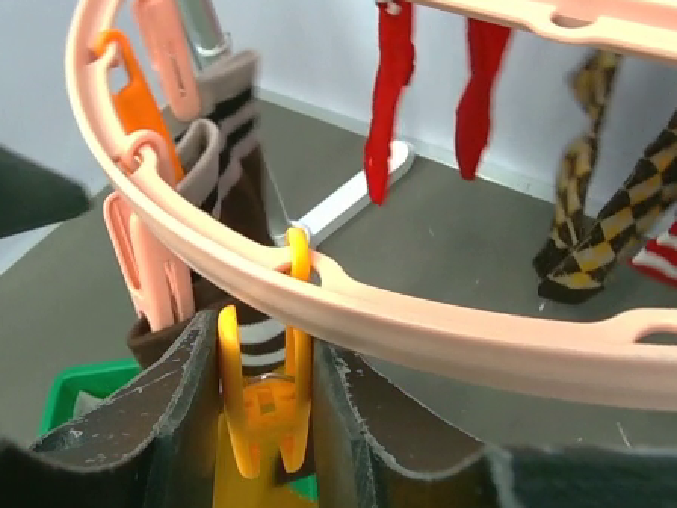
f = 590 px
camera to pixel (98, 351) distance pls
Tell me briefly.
Roughly 0.604 m.
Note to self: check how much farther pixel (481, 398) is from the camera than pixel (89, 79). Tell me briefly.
Roughly 0.330 m farther from the camera.
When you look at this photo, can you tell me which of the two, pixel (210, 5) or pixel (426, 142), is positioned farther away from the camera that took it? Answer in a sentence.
Pixel (426, 142) is further.
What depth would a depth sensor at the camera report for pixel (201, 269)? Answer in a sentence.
It's about 0.122 m away.
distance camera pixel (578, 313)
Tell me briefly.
Estimated at 0.533 m.
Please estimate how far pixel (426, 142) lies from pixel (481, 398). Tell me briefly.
Best guess: 0.327 m.
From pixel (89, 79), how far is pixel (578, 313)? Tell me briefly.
~0.470 m
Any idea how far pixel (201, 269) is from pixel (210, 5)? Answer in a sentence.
That's roughly 0.357 m.
